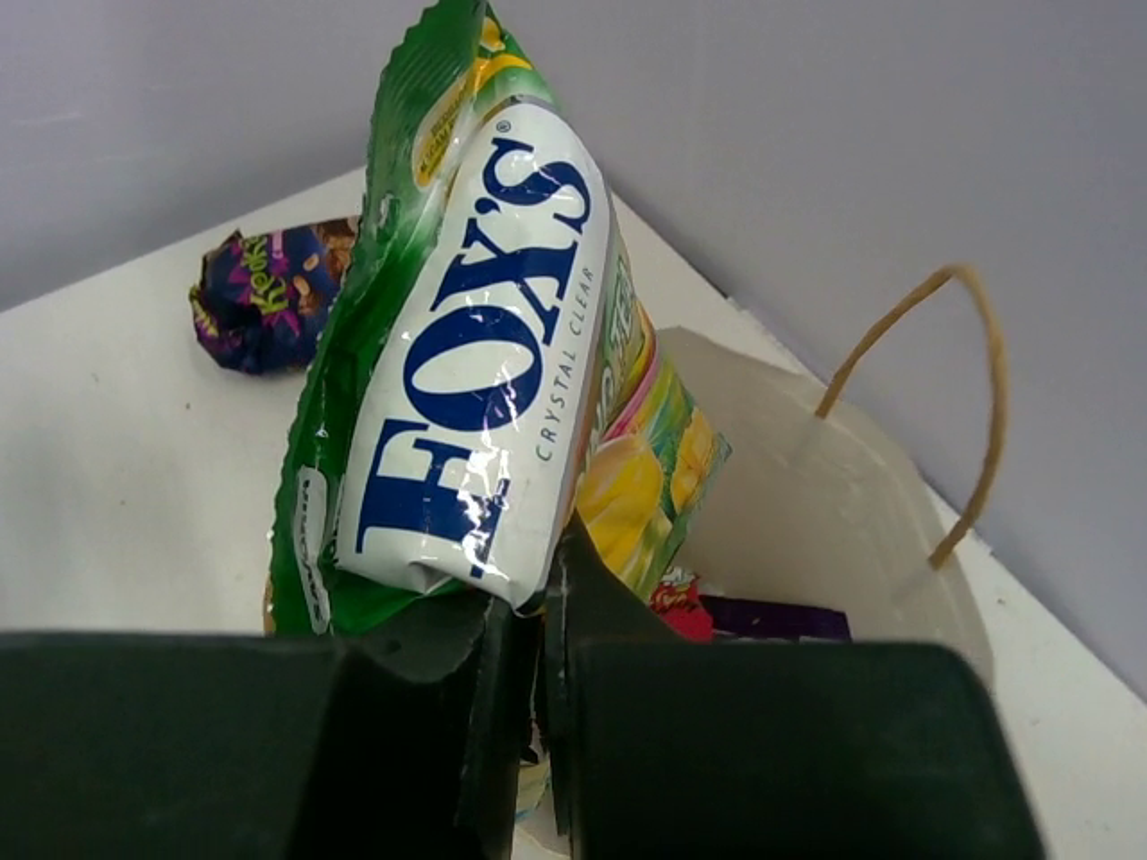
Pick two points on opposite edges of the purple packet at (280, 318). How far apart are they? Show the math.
Real size ≈ 12.8 cm
Opposite edges: (270, 233), (287, 366)
Size in the image = sqrt((287 - 270)^2 + (366 - 233)^2) = 134 px
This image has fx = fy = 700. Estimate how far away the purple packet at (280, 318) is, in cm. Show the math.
Distance = focal length * real size / size in the image = 700 * 12.8 / 134 = 66.9 cm
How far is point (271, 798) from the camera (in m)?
0.030
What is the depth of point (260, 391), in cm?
65.9
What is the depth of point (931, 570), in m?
0.275
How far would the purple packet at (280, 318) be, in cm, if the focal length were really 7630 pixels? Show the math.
Distance = focal length * real size / size in the image = 7630 * 12.8 / 134 = 728.8 cm
